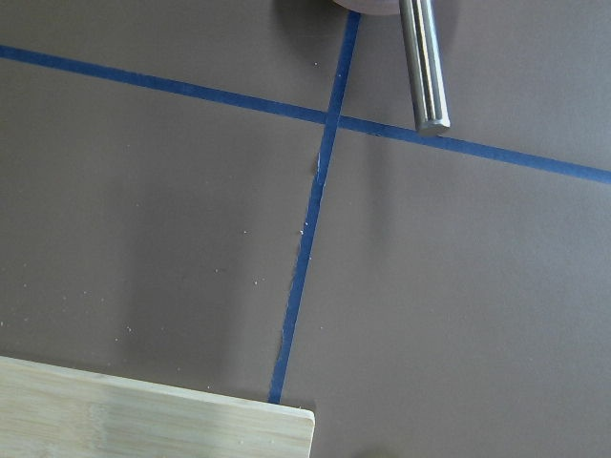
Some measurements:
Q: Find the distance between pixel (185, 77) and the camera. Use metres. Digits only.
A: 0.359
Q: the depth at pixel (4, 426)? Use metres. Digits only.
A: 0.349
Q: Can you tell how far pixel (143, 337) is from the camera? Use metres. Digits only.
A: 0.364
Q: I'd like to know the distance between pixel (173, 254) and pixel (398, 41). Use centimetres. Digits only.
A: 25.4
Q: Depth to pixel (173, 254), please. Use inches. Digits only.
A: 14.3
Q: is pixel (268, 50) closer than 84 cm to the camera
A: yes
